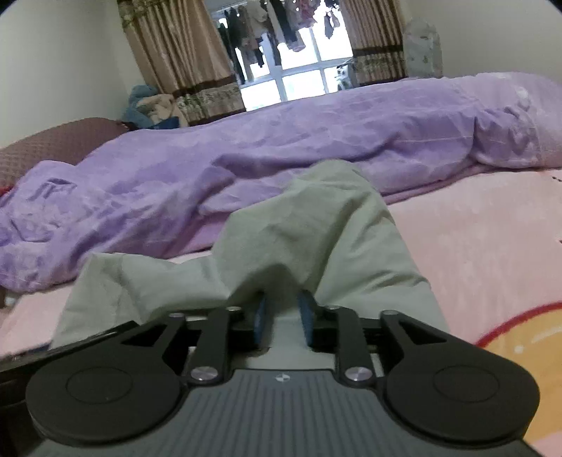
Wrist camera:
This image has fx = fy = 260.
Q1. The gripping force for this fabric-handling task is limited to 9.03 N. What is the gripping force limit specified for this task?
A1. The gripping force limit is 9.03 N.

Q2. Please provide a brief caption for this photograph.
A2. Gripper above a garment on a bed

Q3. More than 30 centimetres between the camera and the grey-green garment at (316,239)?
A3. no

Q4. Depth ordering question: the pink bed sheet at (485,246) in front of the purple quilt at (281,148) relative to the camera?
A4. yes

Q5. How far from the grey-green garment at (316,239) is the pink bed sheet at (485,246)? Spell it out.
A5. fifteen centimetres

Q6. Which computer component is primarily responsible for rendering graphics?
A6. The graphics processing unit

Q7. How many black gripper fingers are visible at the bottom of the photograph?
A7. Two

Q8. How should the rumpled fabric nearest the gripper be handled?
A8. Pinch a fold and lift gently

